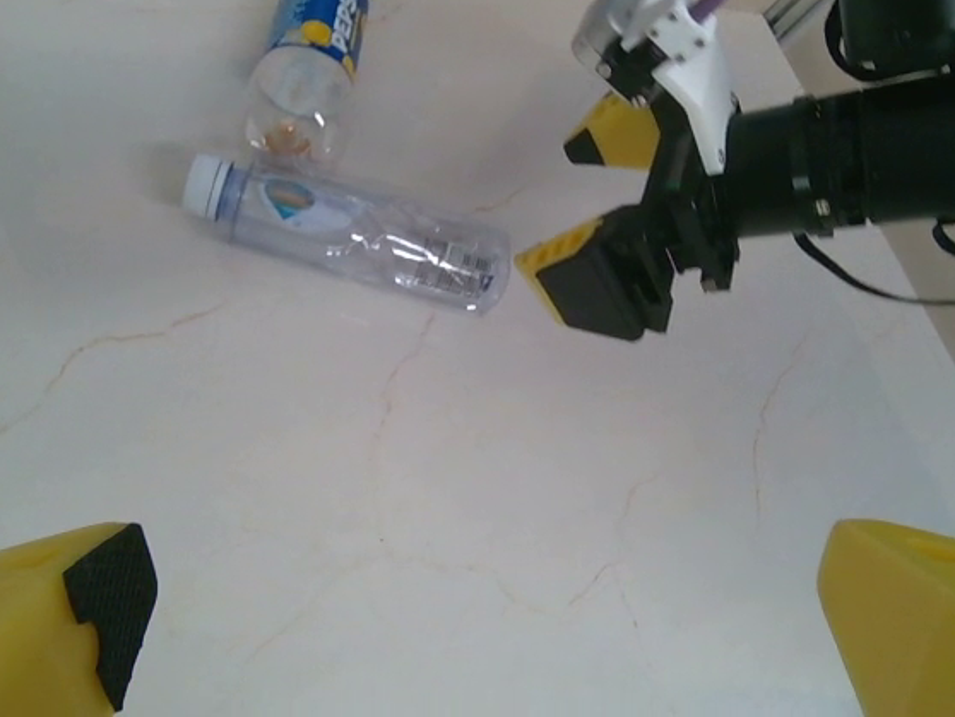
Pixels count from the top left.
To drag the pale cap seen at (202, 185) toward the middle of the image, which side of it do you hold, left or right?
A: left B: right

B

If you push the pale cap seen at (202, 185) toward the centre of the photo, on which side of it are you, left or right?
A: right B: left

B

